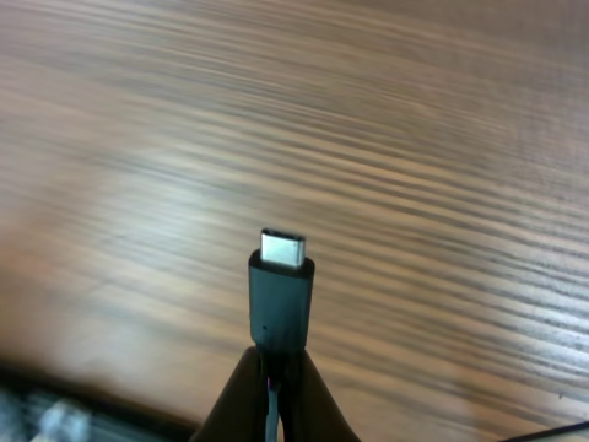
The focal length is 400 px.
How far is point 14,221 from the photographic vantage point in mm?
226

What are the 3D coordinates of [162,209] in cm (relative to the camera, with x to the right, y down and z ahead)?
(-6.7, -0.6, 19.9)

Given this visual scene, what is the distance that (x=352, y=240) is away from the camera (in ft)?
0.603

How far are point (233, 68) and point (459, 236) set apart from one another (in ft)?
0.385

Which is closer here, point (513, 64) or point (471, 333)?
point (513, 64)

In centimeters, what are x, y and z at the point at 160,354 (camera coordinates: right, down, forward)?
(-8.7, 8.6, 25.4)

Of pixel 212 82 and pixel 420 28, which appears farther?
pixel 212 82

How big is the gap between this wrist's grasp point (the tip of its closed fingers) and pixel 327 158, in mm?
97

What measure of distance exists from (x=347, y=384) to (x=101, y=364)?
17.3 centimetres

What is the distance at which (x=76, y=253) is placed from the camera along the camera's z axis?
22.7 centimetres

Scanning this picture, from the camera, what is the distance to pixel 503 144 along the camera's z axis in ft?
0.497

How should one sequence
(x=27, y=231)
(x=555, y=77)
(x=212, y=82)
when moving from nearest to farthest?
(x=555, y=77) < (x=212, y=82) < (x=27, y=231)

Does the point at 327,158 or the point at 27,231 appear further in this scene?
the point at 27,231

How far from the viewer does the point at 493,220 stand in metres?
0.166

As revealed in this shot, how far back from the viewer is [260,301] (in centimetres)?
8.4

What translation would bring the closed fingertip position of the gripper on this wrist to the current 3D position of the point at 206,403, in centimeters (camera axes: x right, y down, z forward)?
(-5.6, 9.0, 17.3)

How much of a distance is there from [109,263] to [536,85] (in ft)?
0.723

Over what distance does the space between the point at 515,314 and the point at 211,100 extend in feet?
0.545

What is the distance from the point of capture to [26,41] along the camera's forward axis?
0.172 meters

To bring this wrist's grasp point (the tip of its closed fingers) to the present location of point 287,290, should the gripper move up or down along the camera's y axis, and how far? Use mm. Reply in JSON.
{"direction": "up", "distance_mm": 20}

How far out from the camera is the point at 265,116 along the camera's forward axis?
0.165 metres

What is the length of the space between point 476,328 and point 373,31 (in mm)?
141

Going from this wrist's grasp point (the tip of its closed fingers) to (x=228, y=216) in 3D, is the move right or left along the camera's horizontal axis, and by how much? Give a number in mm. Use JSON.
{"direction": "left", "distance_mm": 28}

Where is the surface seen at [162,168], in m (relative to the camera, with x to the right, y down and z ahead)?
(-0.063, -0.025, 0.188)

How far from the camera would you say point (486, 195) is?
0.531 feet

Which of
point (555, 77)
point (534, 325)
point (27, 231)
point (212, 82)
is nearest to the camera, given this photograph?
point (555, 77)

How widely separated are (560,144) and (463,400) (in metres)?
0.142
